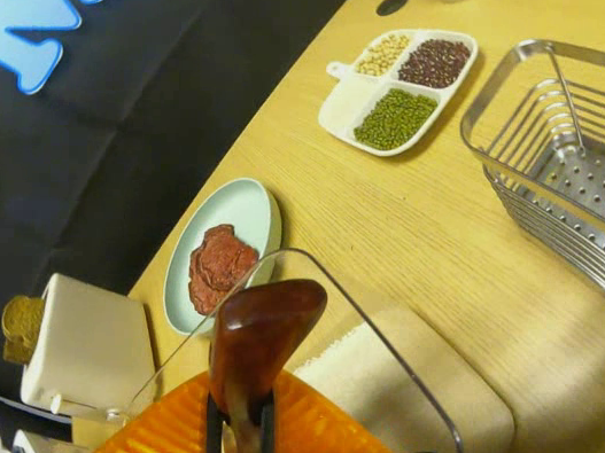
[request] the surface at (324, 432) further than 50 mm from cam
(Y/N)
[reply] Y
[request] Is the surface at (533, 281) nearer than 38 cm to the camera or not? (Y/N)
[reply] Y
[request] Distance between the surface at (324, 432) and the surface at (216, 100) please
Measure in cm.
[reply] 61 cm
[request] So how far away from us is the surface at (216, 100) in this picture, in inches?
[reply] 23 in
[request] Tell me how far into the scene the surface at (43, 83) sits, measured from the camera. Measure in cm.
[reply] 46 cm
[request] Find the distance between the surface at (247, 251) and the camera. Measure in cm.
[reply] 39 cm
